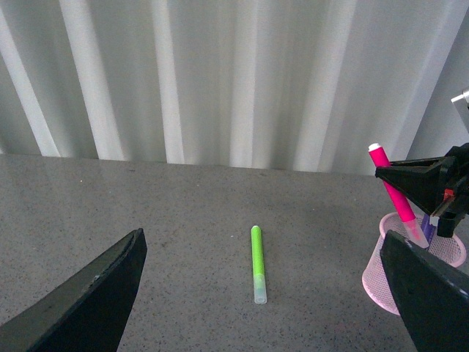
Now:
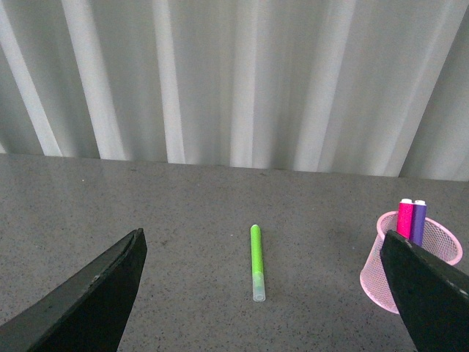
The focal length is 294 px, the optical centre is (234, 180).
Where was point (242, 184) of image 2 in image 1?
[242, 184]
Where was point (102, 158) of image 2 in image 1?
[100, 158]
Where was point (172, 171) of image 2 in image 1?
[171, 171]
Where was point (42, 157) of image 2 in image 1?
[40, 157]
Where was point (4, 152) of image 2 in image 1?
[1, 152]
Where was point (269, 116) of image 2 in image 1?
[269, 116]
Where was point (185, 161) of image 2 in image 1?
[184, 161]
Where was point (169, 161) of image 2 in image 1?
[168, 161]
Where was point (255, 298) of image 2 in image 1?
[256, 301]
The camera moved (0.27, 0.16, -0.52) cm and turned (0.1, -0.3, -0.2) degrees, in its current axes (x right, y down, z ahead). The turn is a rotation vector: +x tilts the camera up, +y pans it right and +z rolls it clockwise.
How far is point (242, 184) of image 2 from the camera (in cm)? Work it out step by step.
Match in image 1: (242, 184)
Lens distortion: small
Without the rotation = (242, 184) rotated by (-0.1, 0.3, 0.2) degrees = (244, 185)
Disparity in x = 244 - 242 = 2 px, too small to triangulate
Depth ~ 61.1 cm
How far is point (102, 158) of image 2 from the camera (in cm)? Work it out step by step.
Match in image 1: (100, 158)
Lens distortion: small
Without the rotation = (100, 158) rotated by (-0.1, 0.3, 0.2) degrees = (102, 158)
Disparity in x = 102 - 102 = 0 px, too small to triangulate
Depth ~ 68.0 cm
